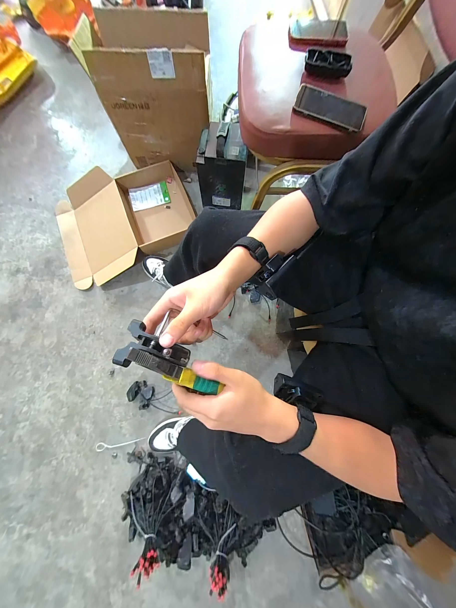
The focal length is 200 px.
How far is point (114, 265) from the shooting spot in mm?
836

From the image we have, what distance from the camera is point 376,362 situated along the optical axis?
367 mm

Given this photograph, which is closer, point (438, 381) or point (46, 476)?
point (438, 381)

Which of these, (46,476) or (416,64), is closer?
(46,476)

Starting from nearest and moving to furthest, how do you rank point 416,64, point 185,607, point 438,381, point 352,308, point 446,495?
point 446,495 < point 438,381 < point 352,308 < point 185,607 < point 416,64

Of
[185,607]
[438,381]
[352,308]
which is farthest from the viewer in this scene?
[185,607]

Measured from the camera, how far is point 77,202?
942mm

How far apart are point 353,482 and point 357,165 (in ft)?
1.387

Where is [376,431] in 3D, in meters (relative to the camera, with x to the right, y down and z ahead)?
(0.222, 0.190, 0.293)

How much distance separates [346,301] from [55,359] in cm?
104.8

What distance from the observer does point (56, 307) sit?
83.7cm

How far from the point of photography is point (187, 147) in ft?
3.080

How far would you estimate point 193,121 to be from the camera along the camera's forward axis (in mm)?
815

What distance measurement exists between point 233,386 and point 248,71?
0.719 m

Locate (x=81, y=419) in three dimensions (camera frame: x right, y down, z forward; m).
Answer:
(-0.561, 0.443, 0.752)

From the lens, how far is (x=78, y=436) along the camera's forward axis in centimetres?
74.2

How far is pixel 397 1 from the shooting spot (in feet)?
2.402

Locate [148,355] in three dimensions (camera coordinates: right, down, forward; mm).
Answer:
(-82, 53, 201)

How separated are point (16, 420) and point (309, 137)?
134.9 centimetres

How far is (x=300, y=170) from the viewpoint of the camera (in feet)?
1.763

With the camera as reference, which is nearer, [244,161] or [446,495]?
[446,495]

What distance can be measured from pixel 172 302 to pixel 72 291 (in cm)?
85.8

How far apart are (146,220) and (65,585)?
140.2 cm
